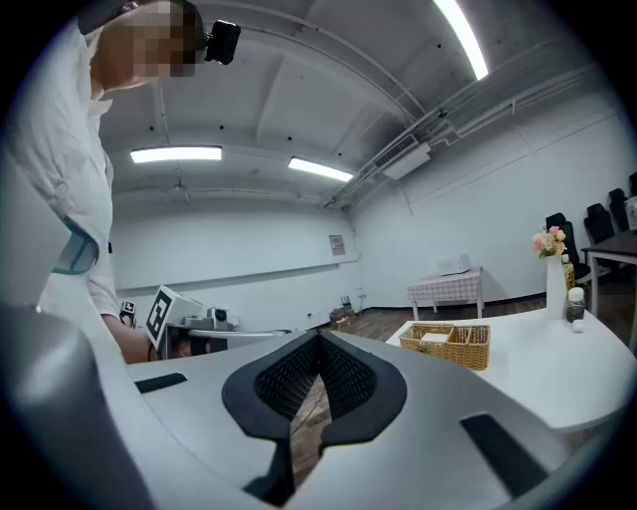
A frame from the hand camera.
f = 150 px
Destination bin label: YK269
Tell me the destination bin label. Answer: Bin YK269
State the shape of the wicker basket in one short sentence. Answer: The basket is rectangular.
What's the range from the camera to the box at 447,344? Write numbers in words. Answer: Thirty-four centimetres.
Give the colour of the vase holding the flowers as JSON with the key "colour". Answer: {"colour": "white"}
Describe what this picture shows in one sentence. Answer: A fisheye view over a gripper's dark jaws shows a white-walled room with a person in white at the left and a white table at the right holding a wicker basket, a vase of flowers and small bottles.
